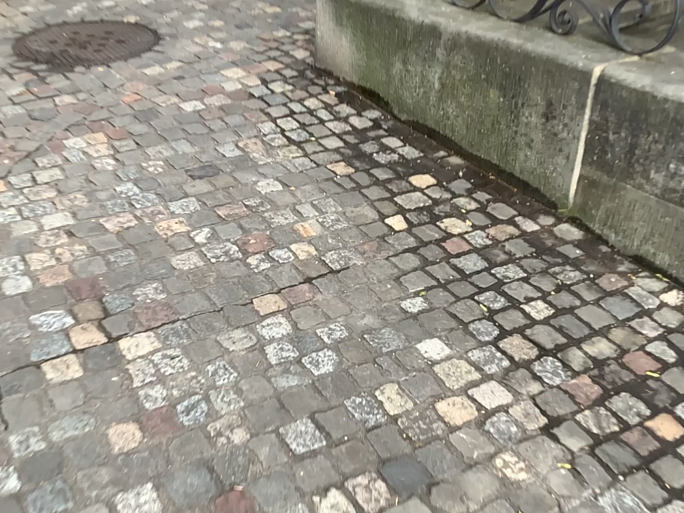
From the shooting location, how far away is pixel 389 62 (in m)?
3.40

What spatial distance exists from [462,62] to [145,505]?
6.80ft

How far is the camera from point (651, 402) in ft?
6.87

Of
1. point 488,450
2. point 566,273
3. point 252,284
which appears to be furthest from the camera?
point 566,273

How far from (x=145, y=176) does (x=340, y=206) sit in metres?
0.75

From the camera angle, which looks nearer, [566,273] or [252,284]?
[252,284]

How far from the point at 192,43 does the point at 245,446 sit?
2.80m

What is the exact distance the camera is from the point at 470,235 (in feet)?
8.90

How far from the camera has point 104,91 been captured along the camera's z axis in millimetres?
3522

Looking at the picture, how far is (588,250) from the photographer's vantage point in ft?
8.88

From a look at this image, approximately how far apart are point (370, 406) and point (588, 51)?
1512 millimetres

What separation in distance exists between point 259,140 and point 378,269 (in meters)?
0.98

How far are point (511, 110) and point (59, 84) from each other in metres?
2.06

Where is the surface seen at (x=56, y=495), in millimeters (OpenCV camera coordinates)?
(-611, 510, 1661)

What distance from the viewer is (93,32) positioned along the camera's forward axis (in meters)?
4.19

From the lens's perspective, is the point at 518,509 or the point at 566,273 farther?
the point at 566,273

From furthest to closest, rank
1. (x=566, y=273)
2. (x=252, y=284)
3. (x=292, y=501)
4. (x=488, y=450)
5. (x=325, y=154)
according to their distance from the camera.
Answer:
(x=325, y=154), (x=566, y=273), (x=252, y=284), (x=488, y=450), (x=292, y=501)

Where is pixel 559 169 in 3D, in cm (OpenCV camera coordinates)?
(76, -31, 281)

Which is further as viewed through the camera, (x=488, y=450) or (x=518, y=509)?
(x=488, y=450)

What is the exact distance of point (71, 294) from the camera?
2.25 meters

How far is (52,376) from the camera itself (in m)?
1.96

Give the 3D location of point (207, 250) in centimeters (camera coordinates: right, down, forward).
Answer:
(-43, -2, 251)

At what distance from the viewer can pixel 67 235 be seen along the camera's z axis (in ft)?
8.25
